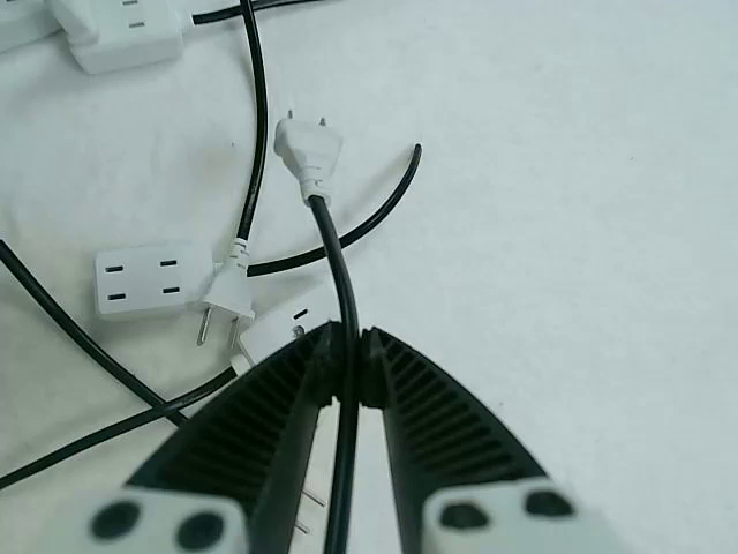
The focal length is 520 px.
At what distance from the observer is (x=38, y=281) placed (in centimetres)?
23.0

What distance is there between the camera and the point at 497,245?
0.868ft

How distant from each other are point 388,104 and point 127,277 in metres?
0.151

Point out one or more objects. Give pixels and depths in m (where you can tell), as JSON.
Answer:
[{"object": "table", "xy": [577, 173], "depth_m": 0.279}, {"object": "black cord", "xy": [334, 248]}, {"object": "plug", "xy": [309, 147]}]

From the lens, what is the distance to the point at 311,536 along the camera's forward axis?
0.751ft

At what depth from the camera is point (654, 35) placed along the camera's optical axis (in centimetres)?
30.3

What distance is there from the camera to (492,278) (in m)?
0.261

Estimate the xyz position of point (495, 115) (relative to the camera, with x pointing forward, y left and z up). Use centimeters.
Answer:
(27.8, -7.0, 8.1)

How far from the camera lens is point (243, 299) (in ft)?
0.747

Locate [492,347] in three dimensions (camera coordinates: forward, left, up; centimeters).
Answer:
(25.5, -6.4, -3.8)

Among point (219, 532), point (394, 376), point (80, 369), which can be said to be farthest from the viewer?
point (80, 369)

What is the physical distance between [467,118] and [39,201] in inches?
8.24

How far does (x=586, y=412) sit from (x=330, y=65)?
21.5 centimetres

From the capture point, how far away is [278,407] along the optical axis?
4.03 inches

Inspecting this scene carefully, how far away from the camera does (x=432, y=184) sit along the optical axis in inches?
10.46

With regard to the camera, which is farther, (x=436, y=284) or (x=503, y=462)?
(x=436, y=284)

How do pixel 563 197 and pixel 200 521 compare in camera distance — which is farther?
pixel 563 197

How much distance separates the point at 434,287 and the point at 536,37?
154mm
